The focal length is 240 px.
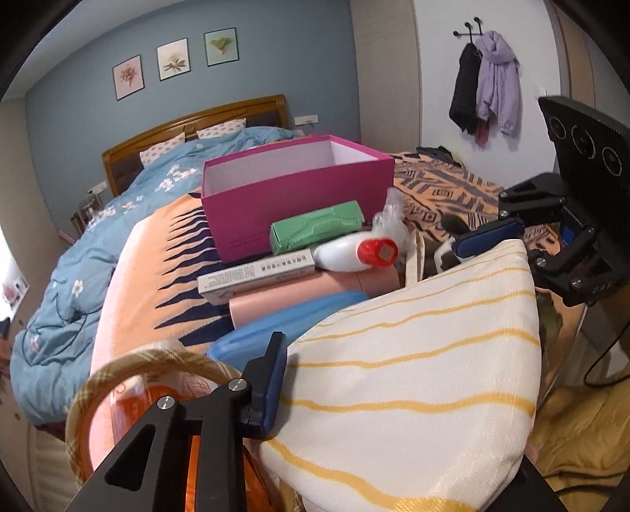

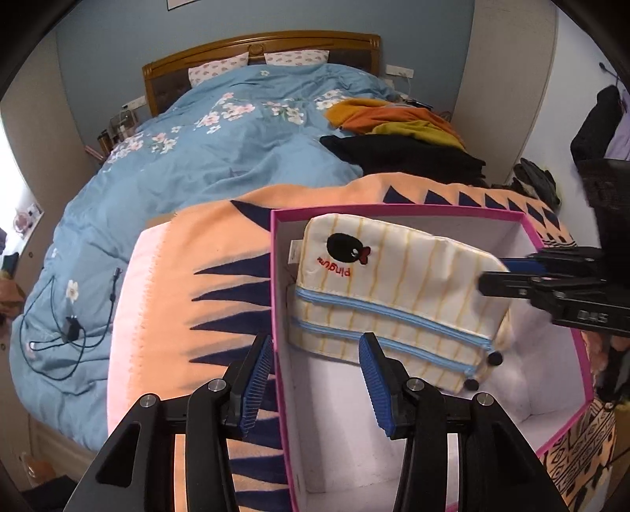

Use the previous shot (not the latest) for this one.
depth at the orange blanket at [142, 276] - 334 mm.
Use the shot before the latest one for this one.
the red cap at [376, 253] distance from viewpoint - 180 mm.
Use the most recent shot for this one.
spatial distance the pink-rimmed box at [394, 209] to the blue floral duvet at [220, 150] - 607 mm.
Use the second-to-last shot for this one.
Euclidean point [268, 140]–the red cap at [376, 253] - 1728 mm.
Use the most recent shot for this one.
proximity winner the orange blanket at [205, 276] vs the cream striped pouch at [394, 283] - The cream striped pouch.
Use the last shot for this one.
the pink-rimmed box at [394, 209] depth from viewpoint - 199 mm.
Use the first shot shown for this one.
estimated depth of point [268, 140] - 1544 mm.
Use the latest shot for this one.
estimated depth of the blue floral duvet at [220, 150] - 593 mm.
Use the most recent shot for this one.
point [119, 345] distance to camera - 227 mm.
